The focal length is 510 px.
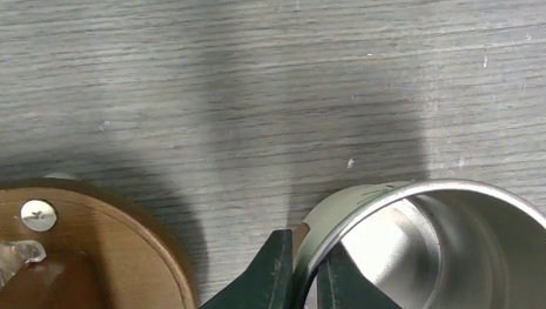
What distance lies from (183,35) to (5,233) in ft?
0.301

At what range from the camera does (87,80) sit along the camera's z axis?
0.191m

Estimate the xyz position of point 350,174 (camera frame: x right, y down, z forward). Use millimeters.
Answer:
(31, 8, 198)

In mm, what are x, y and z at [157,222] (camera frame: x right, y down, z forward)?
(-41, 25, 187)

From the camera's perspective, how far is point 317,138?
7.66 inches

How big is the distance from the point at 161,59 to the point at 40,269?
0.082 meters

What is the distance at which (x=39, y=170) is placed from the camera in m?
0.201

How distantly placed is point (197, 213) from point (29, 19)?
0.298 feet

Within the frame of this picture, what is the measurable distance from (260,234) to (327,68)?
71 millimetres

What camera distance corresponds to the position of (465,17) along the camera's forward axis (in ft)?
0.591

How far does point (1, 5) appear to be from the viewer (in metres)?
0.184

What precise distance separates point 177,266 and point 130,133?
0.175 ft

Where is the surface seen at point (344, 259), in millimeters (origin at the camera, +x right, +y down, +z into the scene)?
(17, 25, 117)

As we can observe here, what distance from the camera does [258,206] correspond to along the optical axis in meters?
0.203

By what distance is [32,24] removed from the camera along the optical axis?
18.6cm

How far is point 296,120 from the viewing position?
0.193m

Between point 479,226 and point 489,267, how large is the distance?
0.048ft

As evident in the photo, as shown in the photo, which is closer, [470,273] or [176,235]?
[470,273]

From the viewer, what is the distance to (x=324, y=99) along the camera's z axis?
0.190m

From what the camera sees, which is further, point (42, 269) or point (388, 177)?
point (388, 177)
